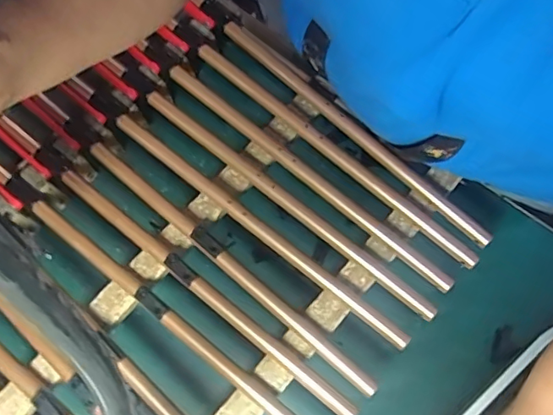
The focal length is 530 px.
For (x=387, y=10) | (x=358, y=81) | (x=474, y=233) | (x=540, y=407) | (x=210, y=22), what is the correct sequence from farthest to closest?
1. (x=210, y=22)
2. (x=474, y=233)
3. (x=358, y=81)
4. (x=387, y=10)
5. (x=540, y=407)

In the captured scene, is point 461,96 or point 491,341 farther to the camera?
point 491,341

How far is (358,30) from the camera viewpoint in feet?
1.236

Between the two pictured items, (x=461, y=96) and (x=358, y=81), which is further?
(x=358, y=81)

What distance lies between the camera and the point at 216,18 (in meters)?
0.614

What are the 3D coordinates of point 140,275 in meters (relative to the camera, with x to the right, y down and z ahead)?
(-0.134, 0.068, 0.528)

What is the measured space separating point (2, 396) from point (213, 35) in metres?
0.432

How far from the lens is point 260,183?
54.6 centimetres

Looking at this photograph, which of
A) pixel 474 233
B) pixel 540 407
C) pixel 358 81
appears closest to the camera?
pixel 540 407

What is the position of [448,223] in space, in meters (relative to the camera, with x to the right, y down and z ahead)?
(0.178, 0.017, 0.543)

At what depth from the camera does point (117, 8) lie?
357mm

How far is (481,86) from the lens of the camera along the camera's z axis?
1.037ft

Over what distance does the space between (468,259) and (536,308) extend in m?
0.104

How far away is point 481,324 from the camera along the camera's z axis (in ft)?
1.855

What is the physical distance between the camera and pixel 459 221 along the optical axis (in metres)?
0.542

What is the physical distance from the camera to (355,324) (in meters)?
0.576

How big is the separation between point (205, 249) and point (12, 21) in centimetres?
27.4

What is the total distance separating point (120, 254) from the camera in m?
0.598

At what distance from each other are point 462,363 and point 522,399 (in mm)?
255

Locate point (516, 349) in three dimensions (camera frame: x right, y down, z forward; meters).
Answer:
(0.252, 0.149, 0.552)

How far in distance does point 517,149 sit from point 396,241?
19.4 centimetres

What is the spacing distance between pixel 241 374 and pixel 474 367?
9.79 inches

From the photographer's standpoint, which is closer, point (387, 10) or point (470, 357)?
point (387, 10)
